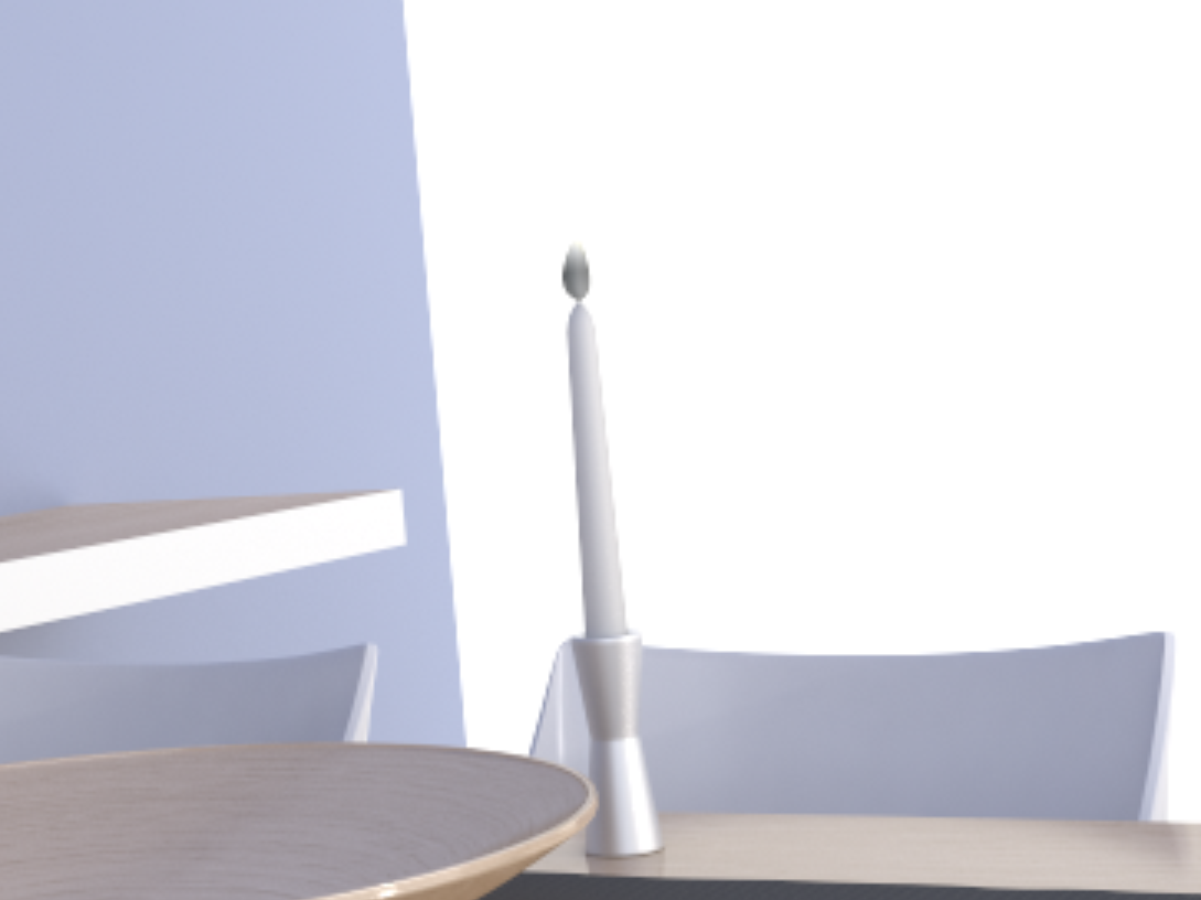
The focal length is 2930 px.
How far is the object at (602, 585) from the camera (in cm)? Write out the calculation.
Edge pixels: (582, 249), (622, 856)
Physical span: about 34.3 cm
Span in pixels = sqrt((622 - 582)^2 + (856 - 249)^2) = 608 px
Distance from the camera = focal length * physical span / span in pixels = 2930 * 34.3 / 608 = 165.3 cm
